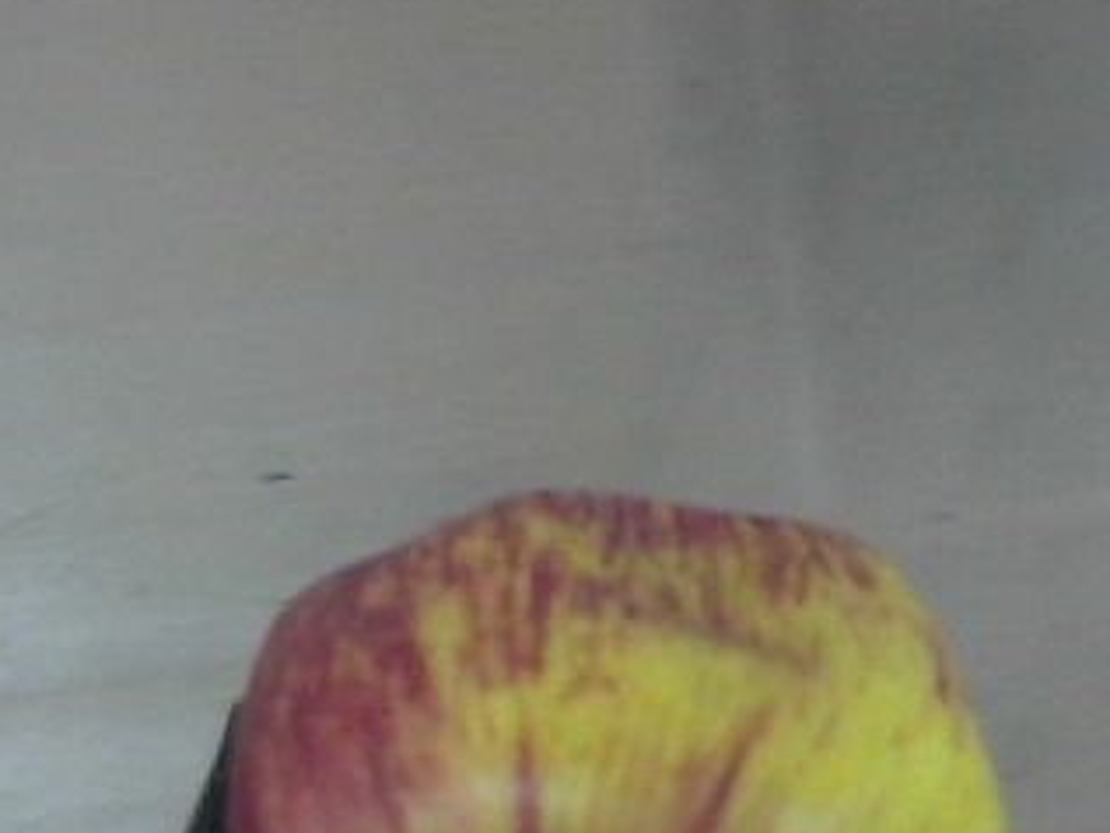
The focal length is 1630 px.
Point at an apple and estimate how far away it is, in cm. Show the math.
Position in the image: (597, 768)
Endpoints: (232, 766), (989, 766)
Size in pixels = 989 - 232 = 757 px
Real size ≈ 5.7 cm
Distance from the camera = focal length × real size / size in pixels = 1630 × 5.7 / 757 = 12.3 cm
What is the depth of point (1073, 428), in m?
0.34
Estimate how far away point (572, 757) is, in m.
0.11
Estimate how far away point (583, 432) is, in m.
0.33
